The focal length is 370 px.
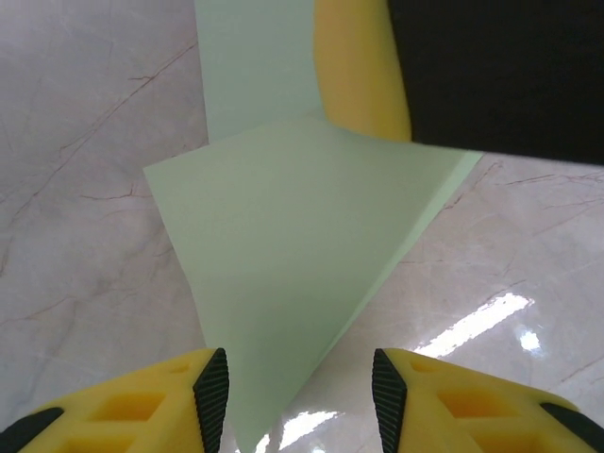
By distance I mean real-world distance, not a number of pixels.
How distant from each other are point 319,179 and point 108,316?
83 millimetres

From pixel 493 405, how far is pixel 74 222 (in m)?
0.126

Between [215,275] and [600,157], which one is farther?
[215,275]

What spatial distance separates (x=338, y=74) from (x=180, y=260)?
3.36 inches

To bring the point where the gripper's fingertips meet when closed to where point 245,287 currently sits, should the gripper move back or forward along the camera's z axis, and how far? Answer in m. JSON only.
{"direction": "forward", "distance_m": 0.031}

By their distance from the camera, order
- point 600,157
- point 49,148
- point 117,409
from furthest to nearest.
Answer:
point 49,148 → point 117,409 → point 600,157

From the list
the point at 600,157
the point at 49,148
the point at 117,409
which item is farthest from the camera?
the point at 49,148

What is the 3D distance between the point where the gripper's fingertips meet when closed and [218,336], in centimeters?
4.0

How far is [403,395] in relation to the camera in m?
0.070

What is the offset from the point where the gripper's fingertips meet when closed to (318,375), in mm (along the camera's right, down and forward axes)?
(7, 14, 31)

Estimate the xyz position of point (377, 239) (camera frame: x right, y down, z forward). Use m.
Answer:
(0.028, 0.004, 0.127)

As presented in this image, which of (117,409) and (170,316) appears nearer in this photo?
(117,409)

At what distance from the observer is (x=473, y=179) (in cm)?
12.9

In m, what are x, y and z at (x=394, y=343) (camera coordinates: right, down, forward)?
(0.033, 0.039, 0.125)

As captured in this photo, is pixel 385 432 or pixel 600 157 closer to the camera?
pixel 600 157

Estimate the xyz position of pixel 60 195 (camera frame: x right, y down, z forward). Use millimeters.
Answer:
(-78, -11, 121)

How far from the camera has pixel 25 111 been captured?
0.398ft

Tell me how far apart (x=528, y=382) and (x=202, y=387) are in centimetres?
11.5

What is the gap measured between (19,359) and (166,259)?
0.187ft

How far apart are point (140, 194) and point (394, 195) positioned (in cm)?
8.5

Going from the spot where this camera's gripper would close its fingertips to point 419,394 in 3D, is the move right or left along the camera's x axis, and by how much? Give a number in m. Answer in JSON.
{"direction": "right", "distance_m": 0.021}

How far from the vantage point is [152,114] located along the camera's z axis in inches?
4.86

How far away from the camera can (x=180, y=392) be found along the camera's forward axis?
0.068 metres

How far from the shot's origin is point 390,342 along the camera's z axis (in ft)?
0.411

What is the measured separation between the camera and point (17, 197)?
12.0 cm

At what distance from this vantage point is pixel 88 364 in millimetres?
120

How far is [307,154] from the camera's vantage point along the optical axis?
0.126 metres
